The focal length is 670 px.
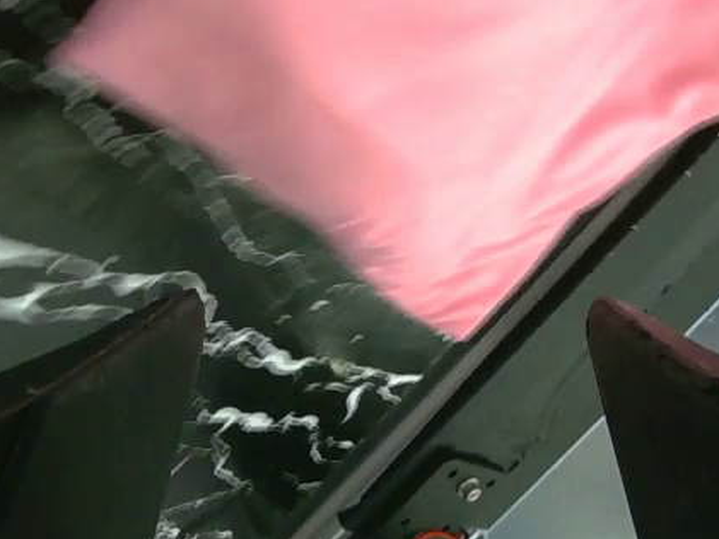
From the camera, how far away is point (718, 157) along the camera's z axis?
1.043 ft

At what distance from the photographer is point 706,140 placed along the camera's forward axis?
31.2 centimetres

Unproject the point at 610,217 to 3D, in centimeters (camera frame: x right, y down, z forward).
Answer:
(12.3, -2.5, 31.8)

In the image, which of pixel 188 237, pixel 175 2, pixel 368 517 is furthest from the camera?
pixel 368 517

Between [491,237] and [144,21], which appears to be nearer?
[144,21]

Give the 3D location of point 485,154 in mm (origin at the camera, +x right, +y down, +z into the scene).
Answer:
(40, -37, 207)

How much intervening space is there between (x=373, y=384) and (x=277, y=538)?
10.9 cm

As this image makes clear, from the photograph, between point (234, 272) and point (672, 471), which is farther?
point (234, 272)

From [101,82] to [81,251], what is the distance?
0.069 m

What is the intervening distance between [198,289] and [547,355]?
0.200 m

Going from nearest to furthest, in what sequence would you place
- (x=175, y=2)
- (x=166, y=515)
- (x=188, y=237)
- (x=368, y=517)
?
(x=175, y=2)
(x=188, y=237)
(x=166, y=515)
(x=368, y=517)

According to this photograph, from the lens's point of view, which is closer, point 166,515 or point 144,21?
point 144,21

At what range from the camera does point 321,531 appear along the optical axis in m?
0.377

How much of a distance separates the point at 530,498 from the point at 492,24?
1.176 feet

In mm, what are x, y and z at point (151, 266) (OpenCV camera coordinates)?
(-69, -1, 228)

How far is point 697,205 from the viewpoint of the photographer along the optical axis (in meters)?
0.333

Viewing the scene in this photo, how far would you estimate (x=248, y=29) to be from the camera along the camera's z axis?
15.5cm

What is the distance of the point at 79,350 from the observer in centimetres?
10.7

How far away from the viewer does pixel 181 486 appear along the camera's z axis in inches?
11.89

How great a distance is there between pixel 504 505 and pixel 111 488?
37.8 centimetres

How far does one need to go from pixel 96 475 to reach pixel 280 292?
0.157 metres

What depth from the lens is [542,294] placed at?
334 millimetres

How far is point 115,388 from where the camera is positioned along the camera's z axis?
107 millimetres
